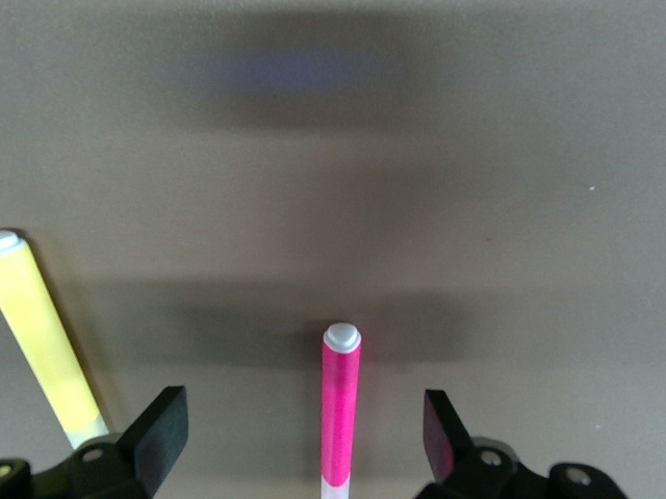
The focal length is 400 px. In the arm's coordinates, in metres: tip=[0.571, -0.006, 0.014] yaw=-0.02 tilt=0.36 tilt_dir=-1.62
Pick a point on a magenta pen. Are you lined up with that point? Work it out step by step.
Magenta pen: at (340, 411)
Spot straight below the gripper: (311, 364)
Error right in the picture ≈ 0.012 m
Error up in the picture ≈ -0.017 m
Picture right, in the arm's axes = (cos(yaw), sin(yaw)) = (cos(-0.02), sin(-0.02)) = (1.000, -0.020)
Picture up, in the arm's axes = (-sin(yaw), cos(yaw)) = (0.020, 1.000)
Move = error right × picture right + error up × picture up = 0.012 × (1.000, -0.020) + (-0.017) × (0.020, 1.000) = (0.012, -0.017) m
New position = tip + move = (0.571, -0.006) + (0.012, -0.017) = (0.583, -0.023) m
Distance to move = √(0.012² + (-0.017)²) = 0.021 m
Lined up (within 0.02 m)? 0.021 ≥ 0.02, so no
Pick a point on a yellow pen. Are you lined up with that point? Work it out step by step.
Yellow pen: at (47, 348)
Spot straight below the gripper: (311, 364)
Error right in the picture ≈ -0.106 m
Error up in the picture ≈ 0.020 m
Picture right, in the arm's axes = (cos(yaw), sin(yaw)) = (cos(-0.02), sin(-0.02)) = (1.000, -0.020)
Picture up, in the arm's axes = (-sin(yaw), cos(yaw)) = (0.020, 1.000)
Move = error right × picture right + error up × picture up = -0.106 × (1.000, -0.020) + 0.020 × (0.020, 1.000) = (-0.106, 0.022) m
New position = tip + move = (0.571, -0.006) + (-0.106, 0.022) = (0.465, 0.016) m
Distance to move = √((-0.106)² + 0.022²) = 0.108 m
Lined up (within 0.02 m)? 0.108 ≥ 0.02, so no
